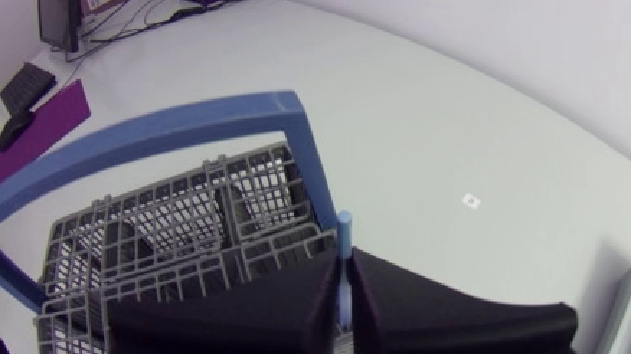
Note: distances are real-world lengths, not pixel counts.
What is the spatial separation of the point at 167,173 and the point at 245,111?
0.33 metres

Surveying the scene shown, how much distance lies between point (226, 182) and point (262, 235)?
0.165 feet

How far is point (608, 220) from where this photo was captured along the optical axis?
0.28m

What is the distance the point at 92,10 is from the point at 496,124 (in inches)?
88.07

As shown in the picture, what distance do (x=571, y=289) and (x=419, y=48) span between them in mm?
480

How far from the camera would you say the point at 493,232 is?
300mm

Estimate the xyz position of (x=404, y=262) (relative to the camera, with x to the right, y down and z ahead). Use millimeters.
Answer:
(82, 81, 294)

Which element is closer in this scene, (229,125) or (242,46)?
(229,125)

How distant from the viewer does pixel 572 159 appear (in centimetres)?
35.0

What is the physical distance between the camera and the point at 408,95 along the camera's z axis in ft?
1.50

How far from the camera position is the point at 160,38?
0.71 m

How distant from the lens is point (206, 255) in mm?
184

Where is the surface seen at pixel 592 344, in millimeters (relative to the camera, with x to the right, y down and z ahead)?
(261, 167, 198)

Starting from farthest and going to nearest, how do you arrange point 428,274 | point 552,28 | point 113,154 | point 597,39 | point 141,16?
1. point 141,16
2. point 552,28
3. point 597,39
4. point 428,274
5. point 113,154

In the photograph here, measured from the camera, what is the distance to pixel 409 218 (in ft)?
1.07

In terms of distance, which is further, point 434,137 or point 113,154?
point 434,137

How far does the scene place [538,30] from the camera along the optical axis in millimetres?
379

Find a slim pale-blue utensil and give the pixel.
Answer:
[345, 238]
